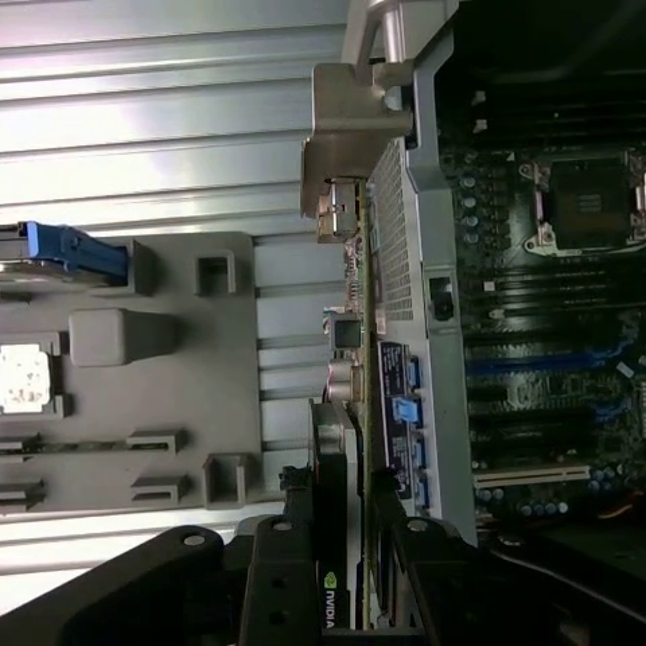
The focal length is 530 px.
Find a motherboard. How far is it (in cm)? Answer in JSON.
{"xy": [600, 236], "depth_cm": 39.1}
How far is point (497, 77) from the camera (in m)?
0.380
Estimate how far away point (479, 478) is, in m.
0.385
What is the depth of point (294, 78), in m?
0.404
